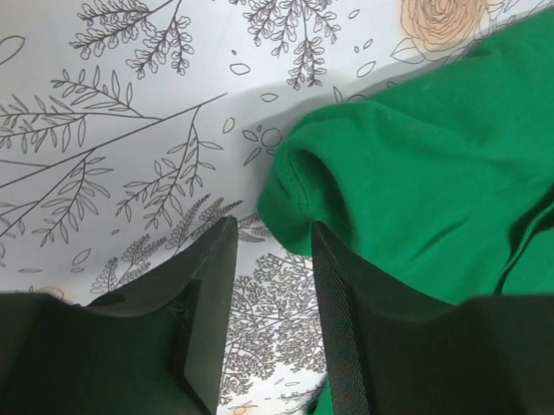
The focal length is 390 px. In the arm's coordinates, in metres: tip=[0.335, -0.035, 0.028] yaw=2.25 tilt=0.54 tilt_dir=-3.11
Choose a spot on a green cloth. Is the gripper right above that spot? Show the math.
Green cloth: at (456, 177)
Spot straight below the gripper: (265, 218)
Error right in the image ≈ 0.083 m
Error up in the image ≈ 0.010 m
Image right, in the arm's axes = (cos(yaw), sin(yaw)) = (cos(2.25), sin(2.25)) = (-0.628, 0.778)
Image up, in the arm's axes = (-sin(yaw), cos(yaw)) = (-0.778, -0.628)
Move = error right * image right + error up * image up = 0.083 * (-0.628, 0.778) + 0.010 * (-0.778, -0.628) = (-0.060, 0.058) m
Target = tip + move = (0.335, -0.035) + (-0.060, 0.058) = (0.275, 0.023) m
Distance to move = sqrt((-0.060)^2 + 0.058^2) = 0.083 m
Lined up (within 0.02 m)? 0.083 >= 0.02, so no
